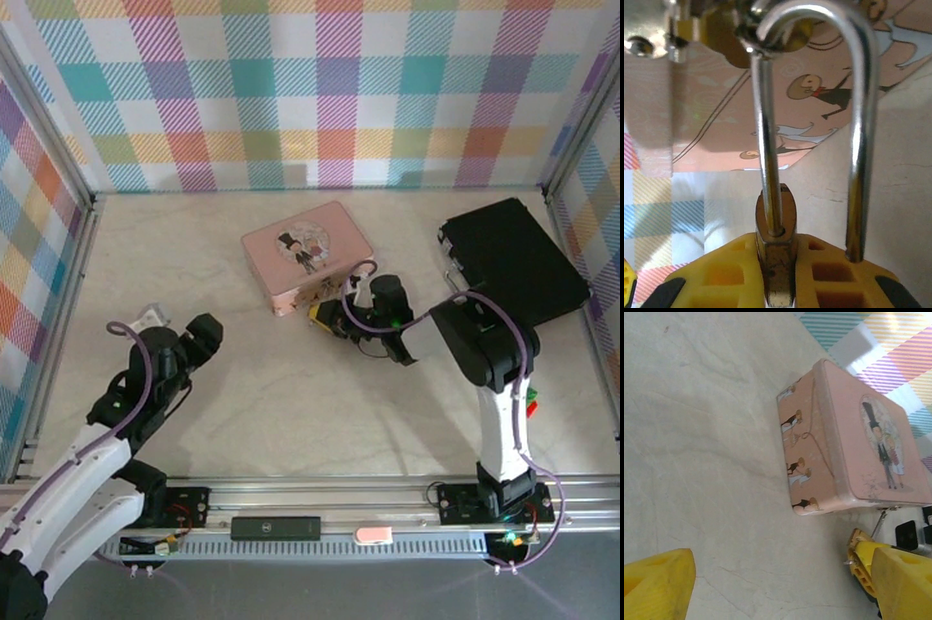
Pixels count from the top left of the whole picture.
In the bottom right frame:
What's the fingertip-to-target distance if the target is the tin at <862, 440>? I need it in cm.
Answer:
24.1 centimetres
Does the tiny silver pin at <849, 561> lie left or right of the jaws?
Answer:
right
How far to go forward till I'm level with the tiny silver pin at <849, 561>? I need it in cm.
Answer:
16.3 centimetres
